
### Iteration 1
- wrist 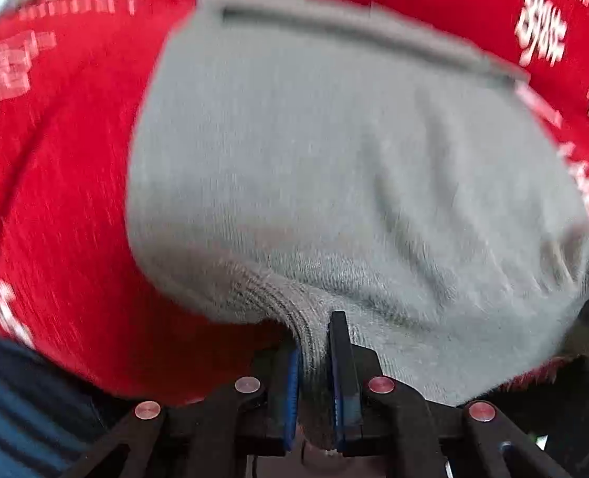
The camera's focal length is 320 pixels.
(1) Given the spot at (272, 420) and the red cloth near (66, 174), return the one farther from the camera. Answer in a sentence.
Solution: Depth comparison of the spot at (272, 420) and the red cloth near (66, 174): the farther is the red cloth near (66, 174).
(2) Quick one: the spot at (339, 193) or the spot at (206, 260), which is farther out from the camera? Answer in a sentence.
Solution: Depth comparison of the spot at (206, 260) and the spot at (339, 193): the farther is the spot at (339, 193).

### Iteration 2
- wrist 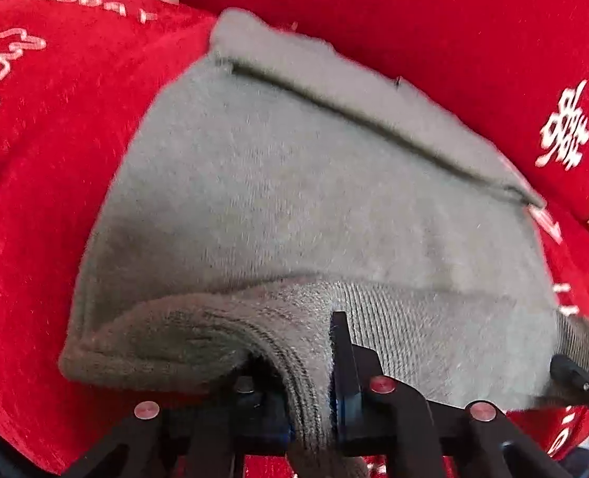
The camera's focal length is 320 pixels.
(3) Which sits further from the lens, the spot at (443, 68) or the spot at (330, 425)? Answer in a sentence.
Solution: When the spot at (330, 425) and the spot at (443, 68) are compared by camera distance, the farther is the spot at (443, 68).
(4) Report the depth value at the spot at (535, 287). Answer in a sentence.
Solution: Measured from the camera, the spot at (535, 287) is 24.9 centimeters away.
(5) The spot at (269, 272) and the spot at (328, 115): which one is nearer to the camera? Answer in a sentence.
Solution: The spot at (269, 272) and the spot at (328, 115) differ in depth, and the closer of them is the spot at (269, 272).
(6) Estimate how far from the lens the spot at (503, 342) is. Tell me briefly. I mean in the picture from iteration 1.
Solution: The spot at (503, 342) is at a depth of 14.7 centimeters.
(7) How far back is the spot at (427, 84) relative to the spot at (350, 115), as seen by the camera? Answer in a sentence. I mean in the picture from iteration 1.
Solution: Relative to the camera, the spot at (427, 84) is deeper than the spot at (350, 115) by 5.3 centimeters.
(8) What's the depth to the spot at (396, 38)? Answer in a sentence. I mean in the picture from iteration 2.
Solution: The spot at (396, 38) has a depth from the camera of 39.2 centimeters.
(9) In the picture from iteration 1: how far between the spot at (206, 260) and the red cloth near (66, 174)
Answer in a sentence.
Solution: The real-world distance between the spot at (206, 260) and the red cloth near (66, 174) is approximately 11.6 centimeters.
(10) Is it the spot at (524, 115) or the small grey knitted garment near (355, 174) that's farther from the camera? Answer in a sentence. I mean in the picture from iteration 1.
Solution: Between the small grey knitted garment near (355, 174) and the spot at (524, 115), the one that lies farther from the camera is the spot at (524, 115).
